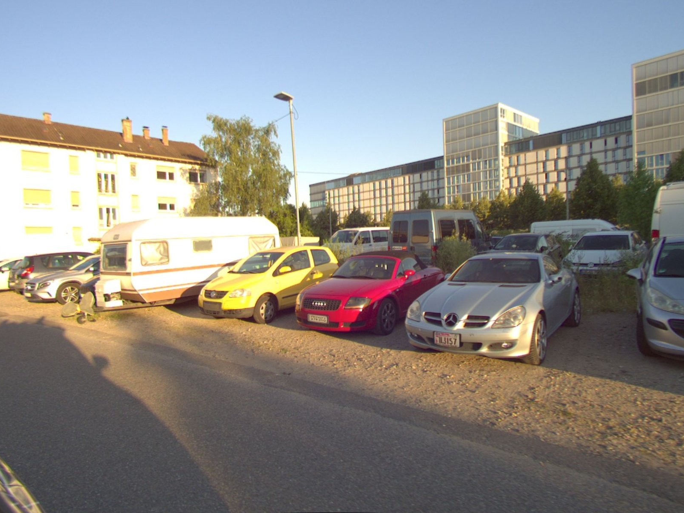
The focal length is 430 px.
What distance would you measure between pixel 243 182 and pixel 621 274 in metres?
27.8

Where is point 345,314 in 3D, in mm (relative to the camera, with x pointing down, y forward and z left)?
(916, 6881, -51)

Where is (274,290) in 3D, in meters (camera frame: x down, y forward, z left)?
(0.69, 8.96, 1.43)

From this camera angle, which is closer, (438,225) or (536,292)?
(536,292)

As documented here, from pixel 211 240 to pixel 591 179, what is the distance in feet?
215

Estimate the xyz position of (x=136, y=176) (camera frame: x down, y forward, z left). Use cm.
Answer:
(-682, 3708, 1802)

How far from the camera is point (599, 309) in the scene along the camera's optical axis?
27.9ft

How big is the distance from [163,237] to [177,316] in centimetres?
192

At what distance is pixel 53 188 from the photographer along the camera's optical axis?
3255 centimetres

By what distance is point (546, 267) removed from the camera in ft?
23.0

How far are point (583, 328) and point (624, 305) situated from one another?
8.92ft

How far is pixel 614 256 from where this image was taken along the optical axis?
11658 mm

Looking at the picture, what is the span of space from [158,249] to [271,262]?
109 inches

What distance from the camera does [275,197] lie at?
35.9m

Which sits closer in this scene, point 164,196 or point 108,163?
point 108,163

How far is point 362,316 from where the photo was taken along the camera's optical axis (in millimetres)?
6867

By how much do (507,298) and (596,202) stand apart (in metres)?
66.3

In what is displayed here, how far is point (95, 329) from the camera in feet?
29.9

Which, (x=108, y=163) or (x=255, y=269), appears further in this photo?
(x=108, y=163)

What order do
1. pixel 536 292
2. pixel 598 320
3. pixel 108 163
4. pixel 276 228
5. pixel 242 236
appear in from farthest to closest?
pixel 108 163
pixel 276 228
pixel 242 236
pixel 598 320
pixel 536 292

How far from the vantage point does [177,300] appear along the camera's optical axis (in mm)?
11154

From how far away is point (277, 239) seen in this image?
13.1 m

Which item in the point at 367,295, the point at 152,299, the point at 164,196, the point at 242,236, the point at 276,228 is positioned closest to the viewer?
the point at 367,295
